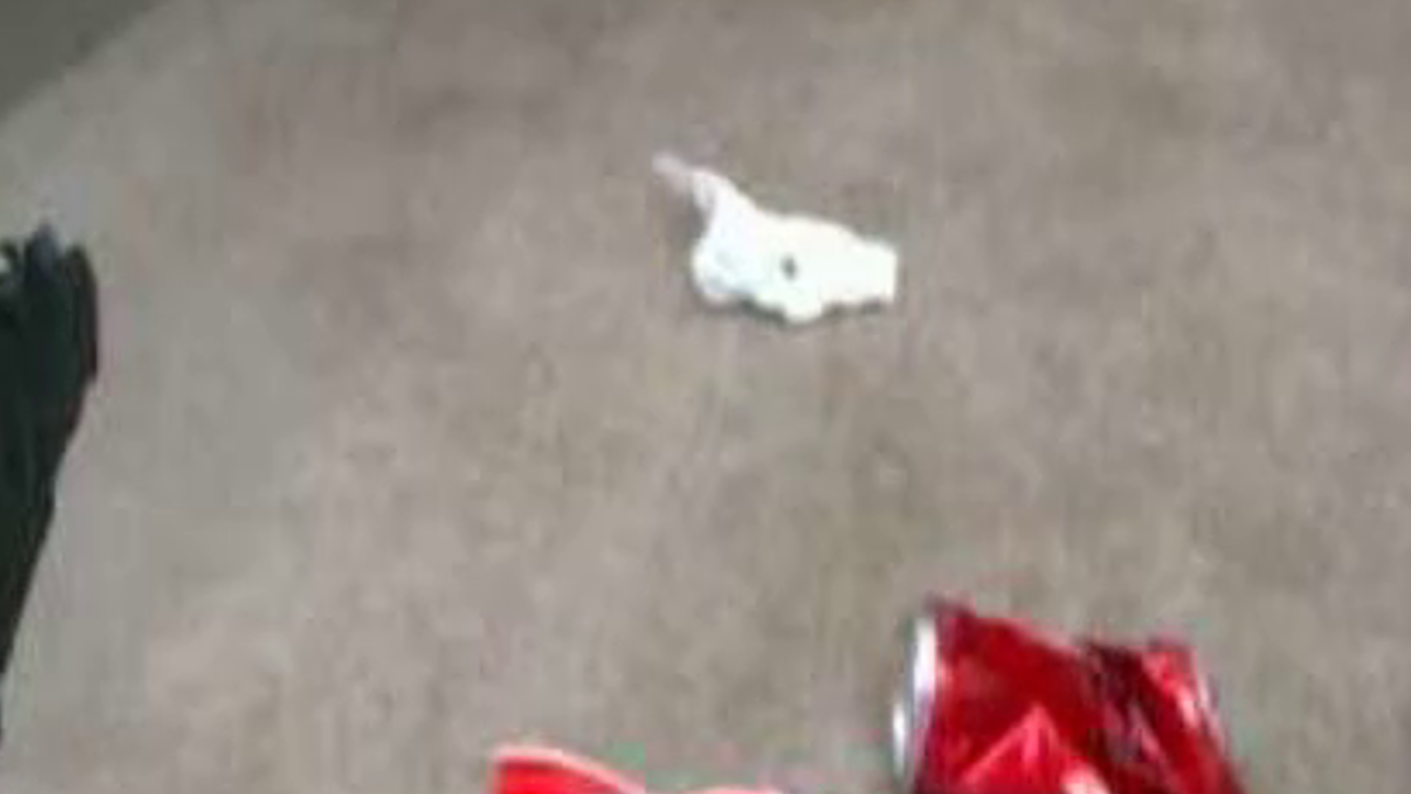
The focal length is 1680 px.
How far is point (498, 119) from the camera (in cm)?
96.9
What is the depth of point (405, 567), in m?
0.709
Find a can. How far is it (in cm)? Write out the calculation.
Pixel: (1074, 733)
Edge pixels: (903, 695), (1234, 761)
Apparent span = √((1234 − 903)² + (761 − 695)²) = 338 px
Physical span ≈ 11.3 cm
Distance = focal length × physical span / apparent span = 1680 × 11.3 / 338 = 56.2 cm
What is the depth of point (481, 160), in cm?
93.9
